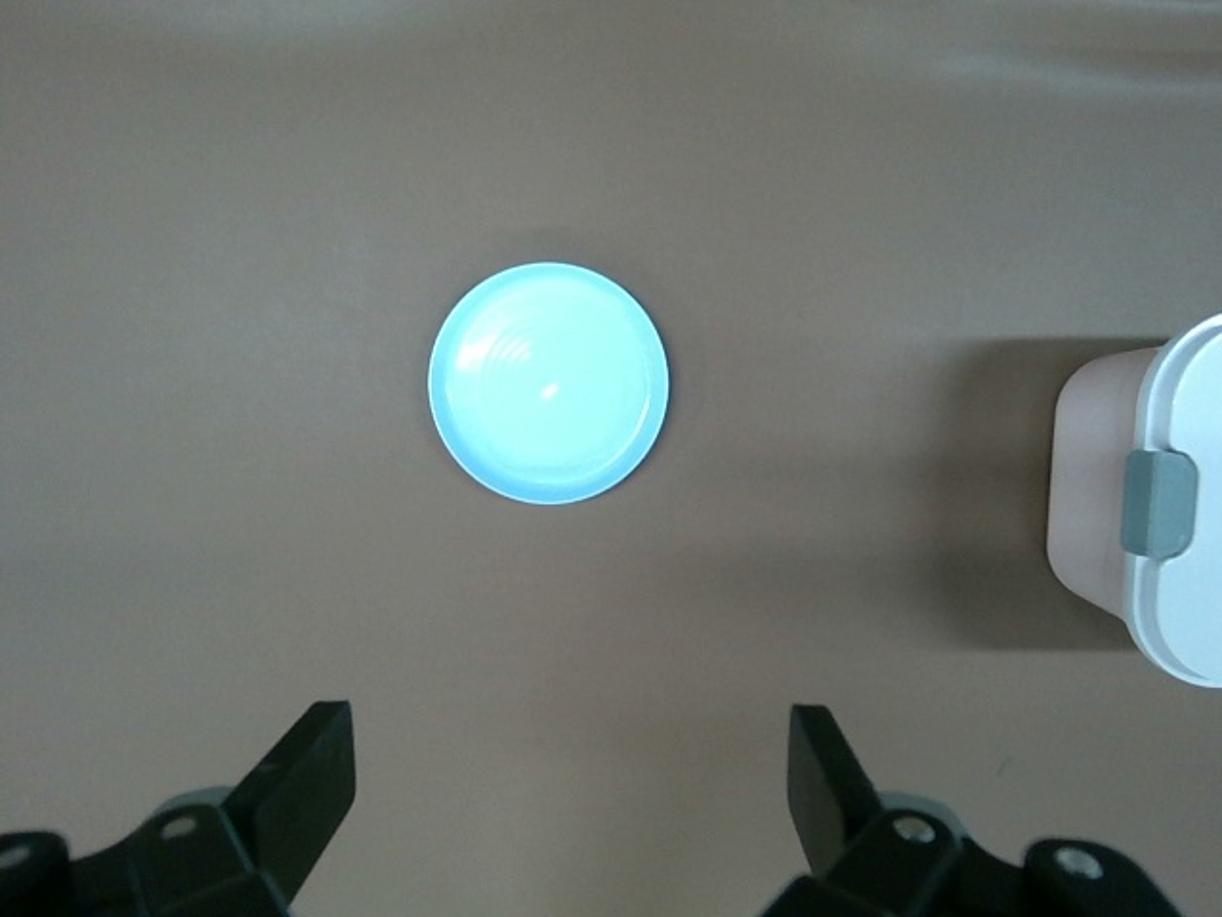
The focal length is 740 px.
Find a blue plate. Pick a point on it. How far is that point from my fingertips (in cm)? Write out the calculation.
Where the fingertips would meet: at (570, 746), depth: about 16.4 cm
Blue plate: at (548, 383), depth: about 58.2 cm
Forward = object depth - fingertip depth = 58.2 - 16.4 = 41.8 cm
Right of the fingertips: about -4.3 cm
Down from the fingertips: about -12.8 cm
Distance = sqrt(forward^2 + right^2 + down^2) = sqrt(41.8^2 + (-4.3)^2 + (-12.8)^2) = 43.9 cm
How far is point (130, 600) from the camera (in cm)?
60.1
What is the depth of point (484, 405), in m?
0.583
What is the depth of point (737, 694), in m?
0.616
